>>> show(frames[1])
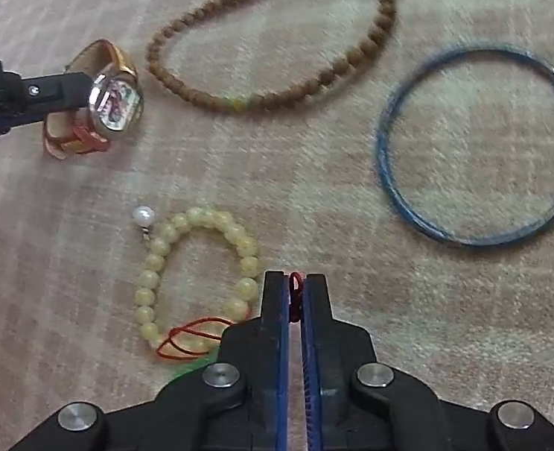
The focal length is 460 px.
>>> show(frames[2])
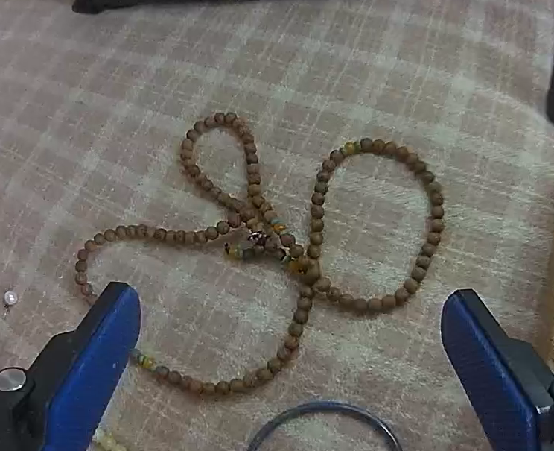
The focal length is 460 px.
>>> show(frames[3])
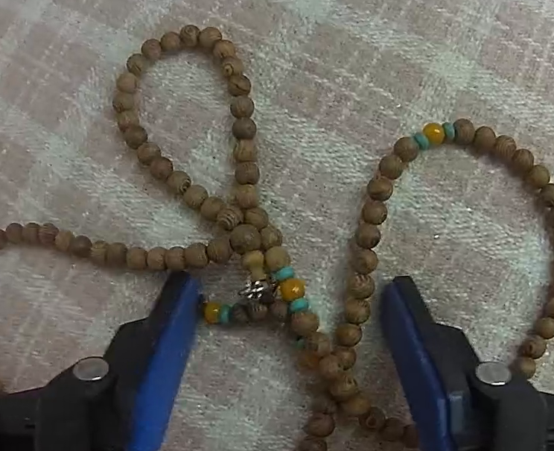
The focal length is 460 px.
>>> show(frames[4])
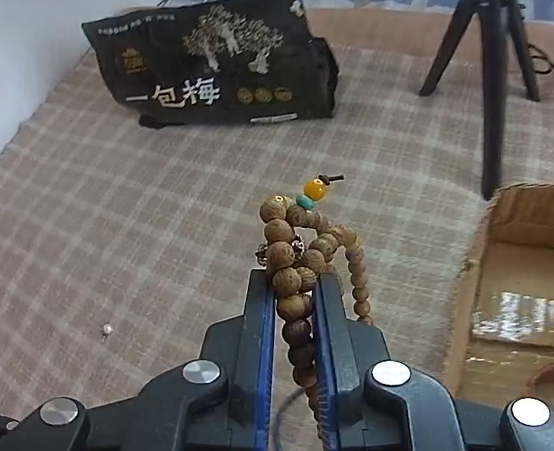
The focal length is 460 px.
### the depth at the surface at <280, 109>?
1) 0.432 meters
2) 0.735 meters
1) 0.432 meters

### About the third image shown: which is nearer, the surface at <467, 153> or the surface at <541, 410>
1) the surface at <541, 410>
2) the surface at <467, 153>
1) the surface at <541, 410>

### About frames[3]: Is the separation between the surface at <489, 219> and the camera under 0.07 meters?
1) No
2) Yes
1) No

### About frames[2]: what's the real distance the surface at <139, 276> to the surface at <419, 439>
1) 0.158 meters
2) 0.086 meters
1) 0.158 meters

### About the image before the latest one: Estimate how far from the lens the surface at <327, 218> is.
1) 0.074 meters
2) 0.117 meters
2) 0.117 meters

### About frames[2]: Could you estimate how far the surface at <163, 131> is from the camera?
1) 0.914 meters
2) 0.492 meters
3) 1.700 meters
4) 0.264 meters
4) 0.264 meters

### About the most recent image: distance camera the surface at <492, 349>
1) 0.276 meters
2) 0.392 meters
1) 0.276 meters

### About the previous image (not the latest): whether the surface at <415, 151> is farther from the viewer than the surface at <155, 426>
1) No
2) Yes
2) Yes

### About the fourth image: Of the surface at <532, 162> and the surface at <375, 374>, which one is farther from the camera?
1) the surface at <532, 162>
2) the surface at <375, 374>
1) the surface at <532, 162>

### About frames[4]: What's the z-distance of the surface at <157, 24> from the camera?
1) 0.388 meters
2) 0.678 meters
1) 0.388 meters

